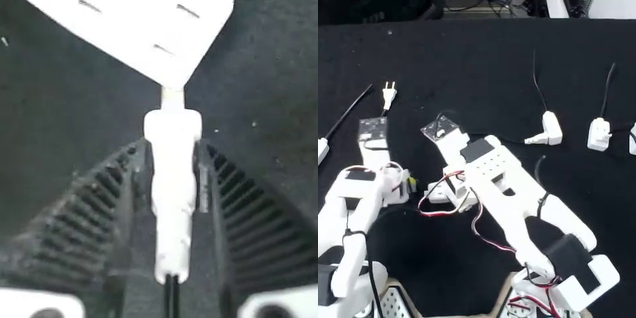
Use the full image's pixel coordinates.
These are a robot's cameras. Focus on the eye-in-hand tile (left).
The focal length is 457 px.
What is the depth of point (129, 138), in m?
0.152
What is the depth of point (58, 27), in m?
0.136
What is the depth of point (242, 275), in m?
0.084
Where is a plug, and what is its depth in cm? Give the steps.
Position in the image: (175, 181)
Edges: (172, 100), (172, 275)
Apparent span = 275 - 100 = 175 px
True span ≈ 4.6 cm
Distance = focal length * true span / apparent span = 457 * 4.6 / 175 = 12.0 cm
